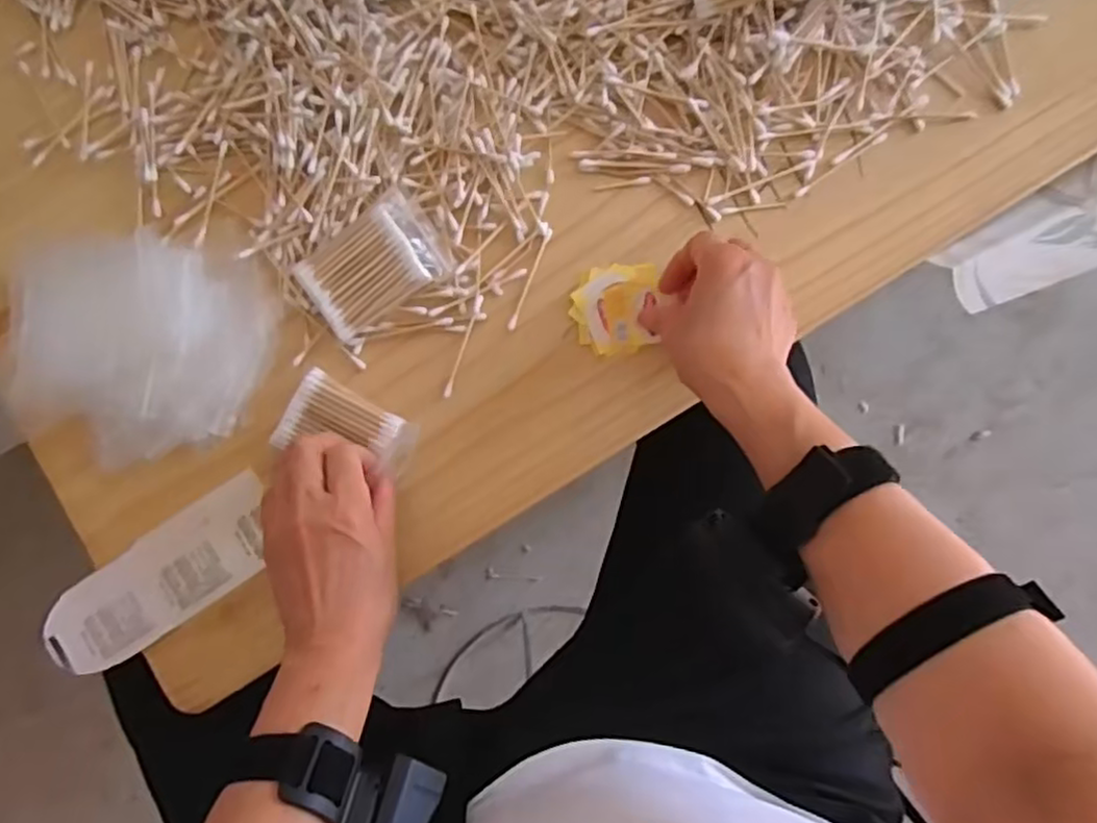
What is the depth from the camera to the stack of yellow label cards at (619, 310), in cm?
47.0
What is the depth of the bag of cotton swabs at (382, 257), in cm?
47.4
